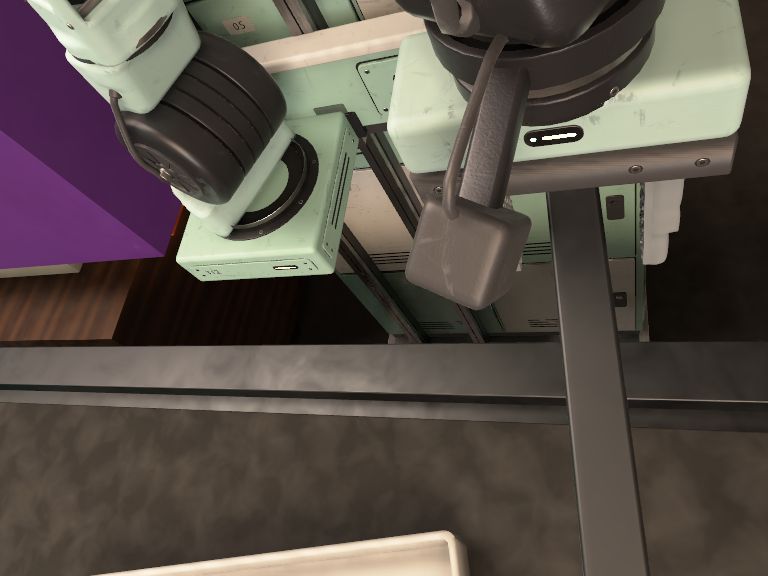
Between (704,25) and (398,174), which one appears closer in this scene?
(704,25)

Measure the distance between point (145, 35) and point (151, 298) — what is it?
34.02 inches

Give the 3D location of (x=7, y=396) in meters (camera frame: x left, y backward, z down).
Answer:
(0.575, -0.916, 0.166)

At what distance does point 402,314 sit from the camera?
1.226 m

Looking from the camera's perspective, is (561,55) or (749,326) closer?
(561,55)

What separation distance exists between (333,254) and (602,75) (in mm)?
459

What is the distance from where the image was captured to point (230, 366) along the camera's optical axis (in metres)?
0.756

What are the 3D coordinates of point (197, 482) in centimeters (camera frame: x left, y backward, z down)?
(22.4, -72.2, 23.4)

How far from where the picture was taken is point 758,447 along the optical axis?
53.8 cm

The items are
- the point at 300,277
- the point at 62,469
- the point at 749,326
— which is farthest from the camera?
the point at 300,277

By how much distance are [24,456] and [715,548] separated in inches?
33.46

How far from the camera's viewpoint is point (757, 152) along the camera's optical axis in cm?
150.7

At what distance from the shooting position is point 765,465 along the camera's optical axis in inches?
20.85

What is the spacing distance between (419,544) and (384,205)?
0.511 meters

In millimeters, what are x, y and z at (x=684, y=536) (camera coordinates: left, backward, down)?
(-264, -527, 218)

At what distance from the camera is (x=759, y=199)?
145.0 centimetres

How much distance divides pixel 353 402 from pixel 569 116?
567 mm

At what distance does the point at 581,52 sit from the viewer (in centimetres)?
15.7

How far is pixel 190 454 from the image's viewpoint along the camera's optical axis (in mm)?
744

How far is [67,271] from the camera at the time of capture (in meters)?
1.243

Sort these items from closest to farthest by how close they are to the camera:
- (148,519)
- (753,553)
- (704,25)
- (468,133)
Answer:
(468,133) < (704,25) < (753,553) < (148,519)

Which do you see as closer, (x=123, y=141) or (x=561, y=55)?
(x=561, y=55)

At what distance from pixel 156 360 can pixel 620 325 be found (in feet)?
2.857
